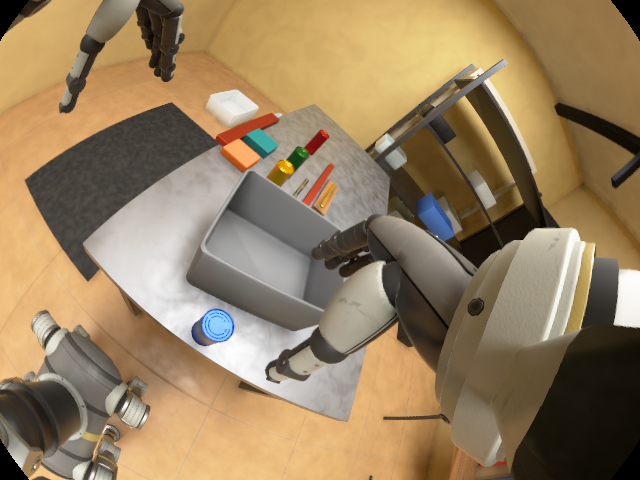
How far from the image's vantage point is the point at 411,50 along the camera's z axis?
189.8 cm

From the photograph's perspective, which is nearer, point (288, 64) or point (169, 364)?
point (169, 364)

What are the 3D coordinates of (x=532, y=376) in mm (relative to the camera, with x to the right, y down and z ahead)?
(20, 13, 12)

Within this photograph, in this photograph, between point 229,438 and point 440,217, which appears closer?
point 229,438

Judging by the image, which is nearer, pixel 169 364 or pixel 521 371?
pixel 521 371

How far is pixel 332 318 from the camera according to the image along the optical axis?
0.266 feet

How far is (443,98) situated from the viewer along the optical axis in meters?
2.075

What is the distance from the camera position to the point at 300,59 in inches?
92.06

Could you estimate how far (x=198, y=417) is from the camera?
2.654 ft

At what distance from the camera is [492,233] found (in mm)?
2715

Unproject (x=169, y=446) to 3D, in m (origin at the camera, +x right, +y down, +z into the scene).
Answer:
(-0.755, 1.036, 0.613)

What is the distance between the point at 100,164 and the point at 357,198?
5.686ft

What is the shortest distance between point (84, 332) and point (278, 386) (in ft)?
2.904

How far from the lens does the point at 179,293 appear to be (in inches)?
17.18

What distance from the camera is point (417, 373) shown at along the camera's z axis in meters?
2.096

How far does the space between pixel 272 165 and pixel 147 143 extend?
1.303 metres

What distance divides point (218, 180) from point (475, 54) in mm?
3158

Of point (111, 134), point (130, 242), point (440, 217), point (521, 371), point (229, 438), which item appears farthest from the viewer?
point (440, 217)

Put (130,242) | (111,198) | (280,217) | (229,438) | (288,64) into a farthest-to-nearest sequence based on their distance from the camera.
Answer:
(288,64)
(111,198)
(229,438)
(280,217)
(130,242)

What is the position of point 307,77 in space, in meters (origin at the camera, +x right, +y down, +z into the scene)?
(-0.167, -2.168, 2.492)

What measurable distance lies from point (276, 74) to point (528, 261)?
11.413 feet

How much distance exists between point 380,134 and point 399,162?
68.3 cm

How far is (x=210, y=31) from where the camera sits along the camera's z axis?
81.74 inches
